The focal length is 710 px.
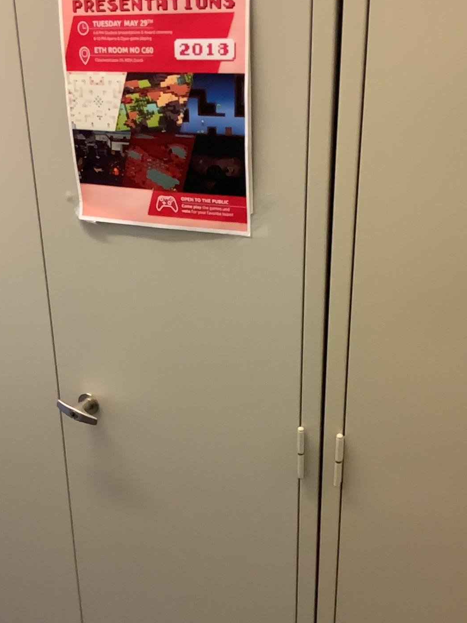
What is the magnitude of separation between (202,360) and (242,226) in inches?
9.5

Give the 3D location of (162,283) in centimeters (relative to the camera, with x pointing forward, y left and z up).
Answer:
(113, 11, 4)

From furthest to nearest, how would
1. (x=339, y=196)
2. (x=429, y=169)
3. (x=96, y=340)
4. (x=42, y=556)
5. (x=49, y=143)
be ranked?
(x=42, y=556)
(x=96, y=340)
(x=49, y=143)
(x=339, y=196)
(x=429, y=169)

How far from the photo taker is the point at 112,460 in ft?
4.30

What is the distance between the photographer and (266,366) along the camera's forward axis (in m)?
1.11

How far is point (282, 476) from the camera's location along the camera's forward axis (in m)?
1.17

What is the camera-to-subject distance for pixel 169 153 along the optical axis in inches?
40.9

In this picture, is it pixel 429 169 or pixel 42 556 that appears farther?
pixel 42 556

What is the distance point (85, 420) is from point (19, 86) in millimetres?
590

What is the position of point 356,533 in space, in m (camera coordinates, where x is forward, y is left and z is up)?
(1.14, -0.20, -0.36)

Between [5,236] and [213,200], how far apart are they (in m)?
0.42

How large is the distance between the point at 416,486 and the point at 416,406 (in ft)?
0.44

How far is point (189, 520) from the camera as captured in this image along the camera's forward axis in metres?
1.29

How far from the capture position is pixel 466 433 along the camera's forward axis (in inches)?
39.7

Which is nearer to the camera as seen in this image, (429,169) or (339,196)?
(429,169)

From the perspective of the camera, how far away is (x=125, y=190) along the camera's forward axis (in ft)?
3.58

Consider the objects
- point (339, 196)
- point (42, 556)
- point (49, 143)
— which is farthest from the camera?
point (42, 556)

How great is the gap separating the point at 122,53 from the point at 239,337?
1.49ft

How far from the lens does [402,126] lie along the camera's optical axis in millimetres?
899

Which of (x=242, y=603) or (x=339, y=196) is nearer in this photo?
(x=339, y=196)

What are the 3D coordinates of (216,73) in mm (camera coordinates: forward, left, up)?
(965, 24, 327)

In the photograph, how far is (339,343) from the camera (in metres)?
1.04

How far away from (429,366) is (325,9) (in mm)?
498
